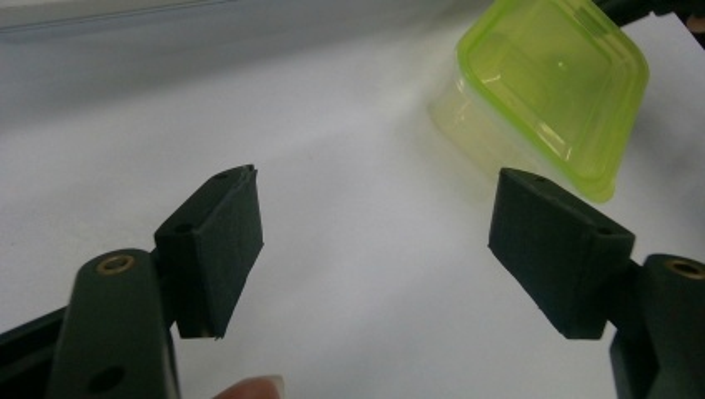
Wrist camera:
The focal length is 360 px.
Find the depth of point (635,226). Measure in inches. around 10.5 in
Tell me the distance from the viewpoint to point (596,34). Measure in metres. around 0.241 m
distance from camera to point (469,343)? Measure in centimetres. around 18.4 cm
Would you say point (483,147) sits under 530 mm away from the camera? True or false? true
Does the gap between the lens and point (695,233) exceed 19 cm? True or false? true
